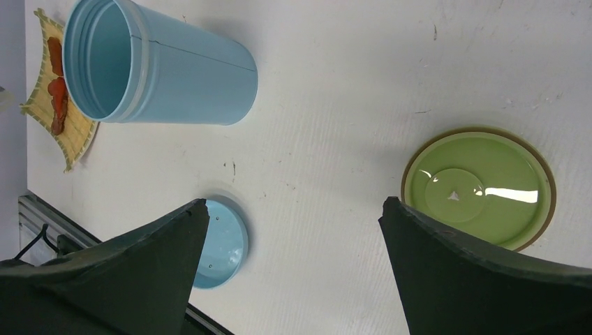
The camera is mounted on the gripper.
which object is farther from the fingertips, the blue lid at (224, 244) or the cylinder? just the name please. blue lid
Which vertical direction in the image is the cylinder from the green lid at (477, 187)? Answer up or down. up
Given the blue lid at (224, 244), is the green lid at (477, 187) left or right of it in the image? right
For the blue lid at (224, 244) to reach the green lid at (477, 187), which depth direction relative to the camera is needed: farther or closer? closer
